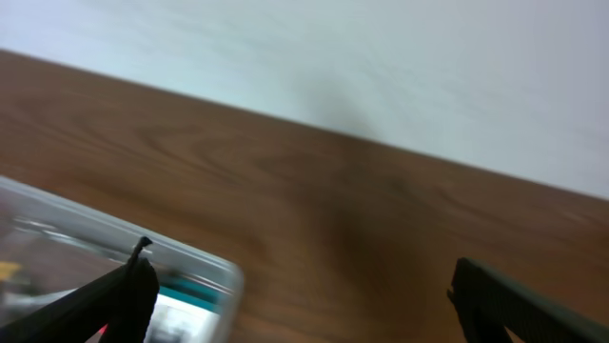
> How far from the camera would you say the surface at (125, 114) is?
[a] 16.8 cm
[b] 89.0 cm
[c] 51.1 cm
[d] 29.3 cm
c
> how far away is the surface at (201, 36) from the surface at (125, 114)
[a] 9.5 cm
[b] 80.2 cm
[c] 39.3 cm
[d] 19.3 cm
d
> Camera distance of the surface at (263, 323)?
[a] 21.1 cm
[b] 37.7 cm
b
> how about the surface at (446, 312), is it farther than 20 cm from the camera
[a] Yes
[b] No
a
